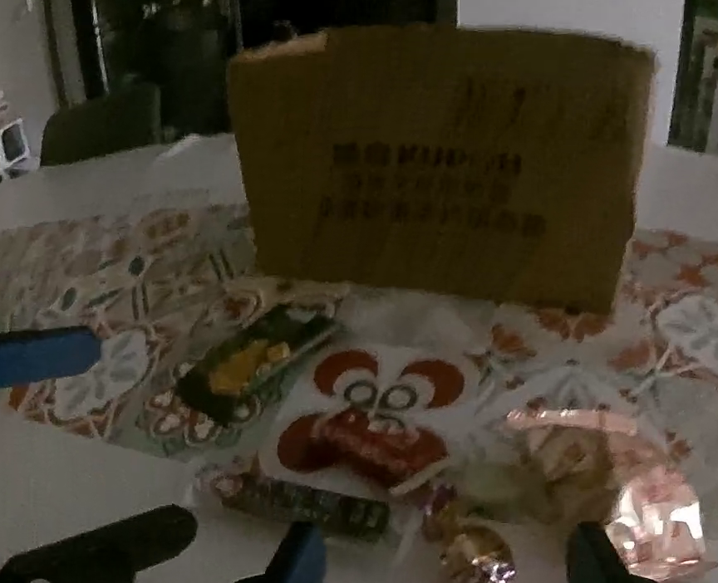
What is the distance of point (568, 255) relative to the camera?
0.262 metres

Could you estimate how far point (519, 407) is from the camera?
8.74 inches

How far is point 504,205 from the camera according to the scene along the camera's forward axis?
0.852 feet

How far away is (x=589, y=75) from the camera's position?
0.206 m

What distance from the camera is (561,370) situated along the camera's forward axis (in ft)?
0.786

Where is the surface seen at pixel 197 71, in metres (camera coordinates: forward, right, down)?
(1.686, -0.604, -0.816)

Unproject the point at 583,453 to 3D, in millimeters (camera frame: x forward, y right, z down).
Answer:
(158, 77, 55)

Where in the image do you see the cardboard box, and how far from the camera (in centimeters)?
(439,162), 26.0 centimeters

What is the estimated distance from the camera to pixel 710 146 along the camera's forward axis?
107.38 inches

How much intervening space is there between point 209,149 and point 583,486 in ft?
2.293

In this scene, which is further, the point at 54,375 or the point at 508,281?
the point at 508,281

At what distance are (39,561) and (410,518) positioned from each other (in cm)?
12.5

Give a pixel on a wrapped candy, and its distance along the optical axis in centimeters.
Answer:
[480, 569], 14.3 centimeters

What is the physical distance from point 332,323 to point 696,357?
0.202 meters

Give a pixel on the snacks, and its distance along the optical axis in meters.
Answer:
(372, 444), 0.190 meters

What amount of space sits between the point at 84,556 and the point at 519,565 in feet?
0.466

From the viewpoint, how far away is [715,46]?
271.7 cm

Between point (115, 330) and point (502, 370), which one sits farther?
point (115, 330)

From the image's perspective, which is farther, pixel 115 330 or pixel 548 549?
pixel 115 330

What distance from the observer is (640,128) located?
211 mm
